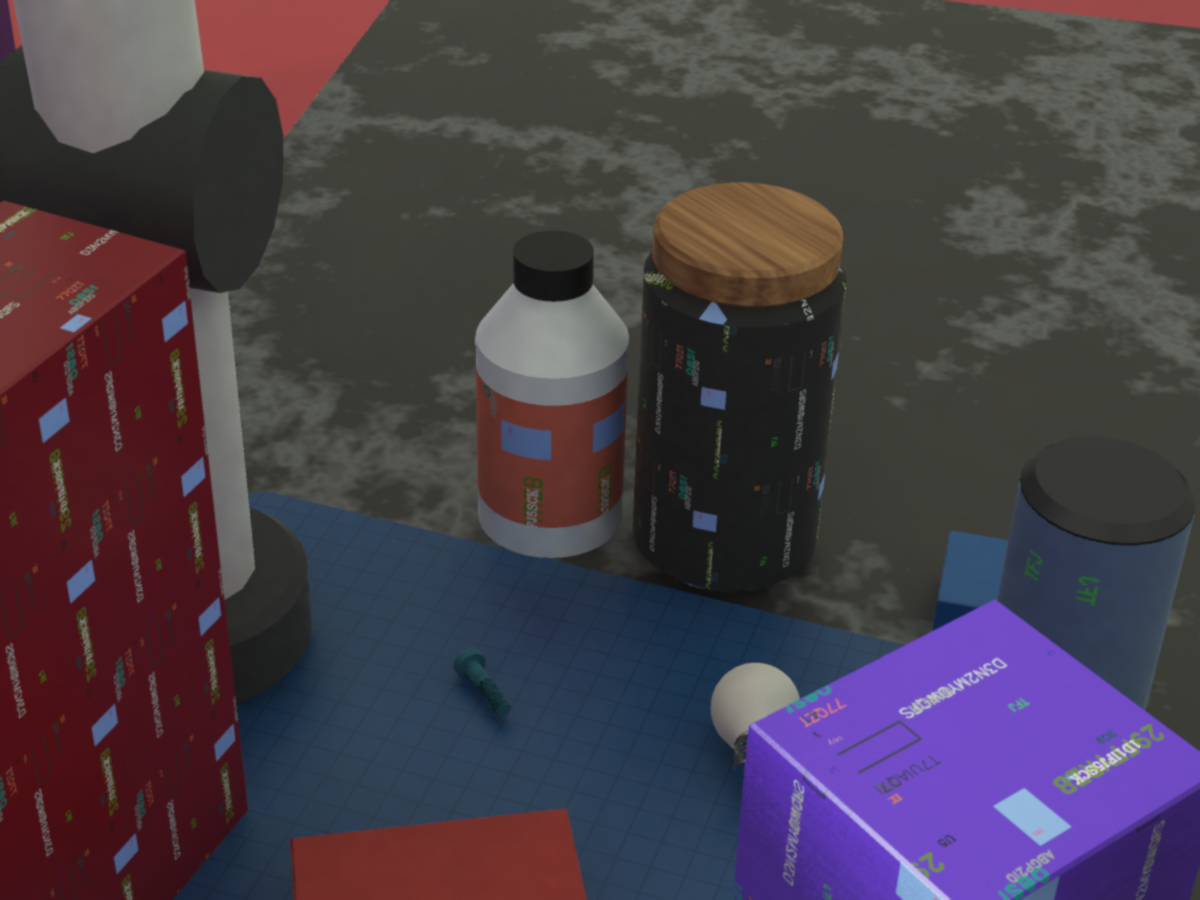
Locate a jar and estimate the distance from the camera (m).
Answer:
(736,384), 0.705 m

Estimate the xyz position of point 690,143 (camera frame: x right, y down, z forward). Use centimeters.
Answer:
(4.9, -16.6, 107.6)

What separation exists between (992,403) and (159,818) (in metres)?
0.430

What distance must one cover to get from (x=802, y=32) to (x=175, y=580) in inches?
28.50

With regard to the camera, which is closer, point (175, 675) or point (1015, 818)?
point (1015, 818)

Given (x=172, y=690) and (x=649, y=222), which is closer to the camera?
(x=172, y=690)

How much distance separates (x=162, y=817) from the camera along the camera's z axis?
2.016 ft

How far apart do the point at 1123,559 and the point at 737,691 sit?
0.149m

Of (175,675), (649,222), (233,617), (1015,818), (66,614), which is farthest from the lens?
(649,222)

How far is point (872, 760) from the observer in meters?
0.408

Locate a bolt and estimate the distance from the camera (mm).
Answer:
(475, 672), 715 mm

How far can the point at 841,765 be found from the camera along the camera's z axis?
1.335ft

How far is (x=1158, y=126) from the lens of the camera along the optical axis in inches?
43.59

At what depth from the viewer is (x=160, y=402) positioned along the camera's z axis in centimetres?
55.0

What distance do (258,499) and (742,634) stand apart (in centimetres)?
20.8

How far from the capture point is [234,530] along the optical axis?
2.272ft

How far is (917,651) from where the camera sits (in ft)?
1.431

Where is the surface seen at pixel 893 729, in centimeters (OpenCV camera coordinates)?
(6.1, 5.9, 41.6)

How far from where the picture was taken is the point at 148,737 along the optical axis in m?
0.594
